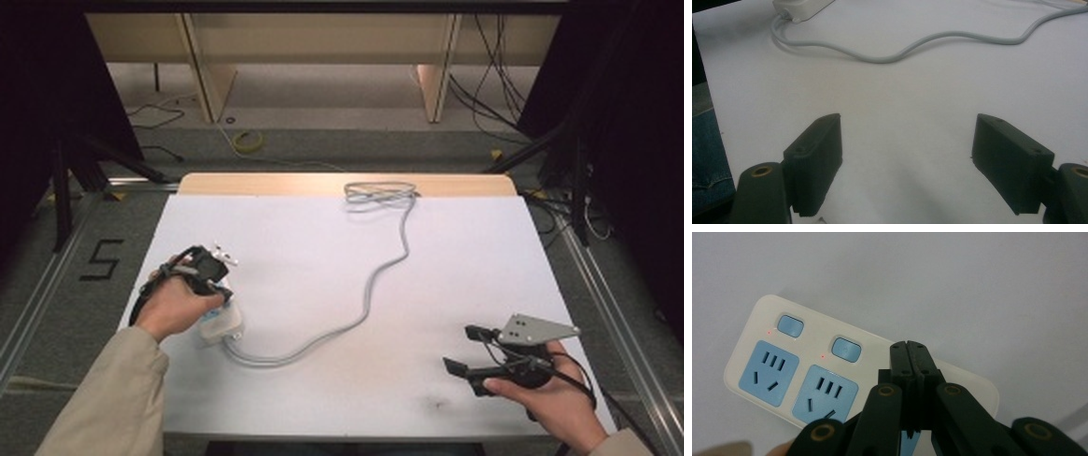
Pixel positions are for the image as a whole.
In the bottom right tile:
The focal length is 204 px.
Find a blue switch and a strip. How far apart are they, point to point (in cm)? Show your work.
Blue switch: pixel (846, 348), depth ≈ 12.7 cm
Strip: pixel (752, 340), depth ≈ 13.7 cm
Gap in the image plane ≈ 6.7 cm
Depth gap = 13.7 − 12.7 = 1.0 cm
Straight-line distance = √(gap in the image plane² + depth gap²) = √(6.7² + 1.0²) = 6.8 cm
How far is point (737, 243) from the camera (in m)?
0.188
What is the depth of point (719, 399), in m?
0.167
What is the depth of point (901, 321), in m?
0.155
